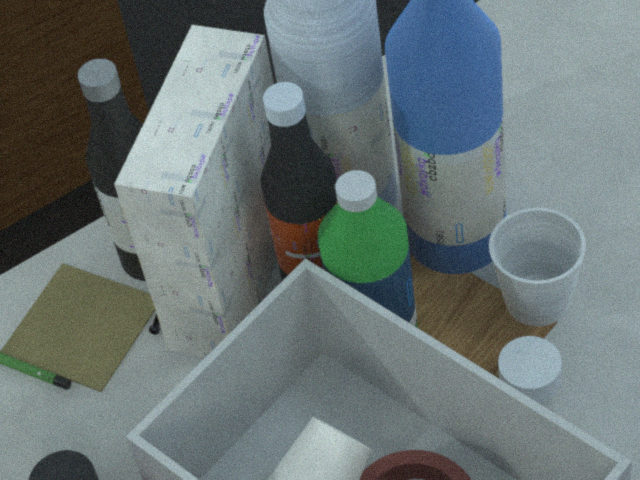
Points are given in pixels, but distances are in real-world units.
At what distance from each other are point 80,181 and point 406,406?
5.040 ft

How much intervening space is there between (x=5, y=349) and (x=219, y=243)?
0.811 ft

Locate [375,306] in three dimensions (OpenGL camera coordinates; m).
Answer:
(0.042, -0.050, -1.219)

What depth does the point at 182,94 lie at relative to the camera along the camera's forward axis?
1.240 m

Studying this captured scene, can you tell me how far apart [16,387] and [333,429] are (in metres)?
0.317

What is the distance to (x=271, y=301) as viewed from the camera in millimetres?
1233

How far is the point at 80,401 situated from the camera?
1341 mm

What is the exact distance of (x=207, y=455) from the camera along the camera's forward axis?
1.269m

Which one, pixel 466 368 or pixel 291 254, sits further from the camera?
pixel 291 254

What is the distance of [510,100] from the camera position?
149.5 cm

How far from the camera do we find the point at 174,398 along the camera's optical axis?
118.8 centimetres

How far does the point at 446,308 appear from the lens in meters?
1.358

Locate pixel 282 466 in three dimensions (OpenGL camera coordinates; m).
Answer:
(-0.028, -0.167, -1.192)

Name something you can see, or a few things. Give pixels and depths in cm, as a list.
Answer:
- box (203, 189): 119.7 cm
- bottle (368, 245): 122.3 cm

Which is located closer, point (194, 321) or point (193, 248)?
point (193, 248)

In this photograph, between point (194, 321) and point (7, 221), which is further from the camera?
point (7, 221)

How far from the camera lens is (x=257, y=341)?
1244mm

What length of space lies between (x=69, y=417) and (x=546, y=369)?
392 millimetres
